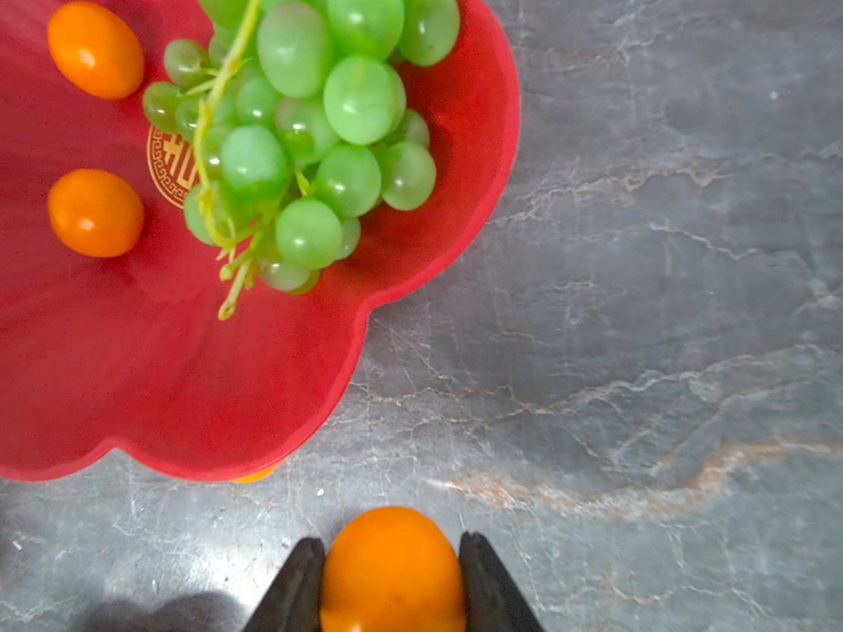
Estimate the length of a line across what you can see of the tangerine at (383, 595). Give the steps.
Physical size ≈ 2.9 cm
Edges: (322, 595), (463, 595)
Apparent size = 463 - 322 = 141 px
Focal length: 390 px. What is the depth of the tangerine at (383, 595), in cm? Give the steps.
Depth = focal length · physical size / apparent size = 390 · 2.9 / 141 = 8.0 cm
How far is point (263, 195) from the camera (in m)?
0.112
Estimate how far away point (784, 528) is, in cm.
13.1
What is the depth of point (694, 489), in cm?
13.6
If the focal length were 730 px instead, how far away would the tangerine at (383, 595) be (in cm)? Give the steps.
Depth = focal length · physical size / apparent size = 730 · 2.9 / 141 = 15.0 cm
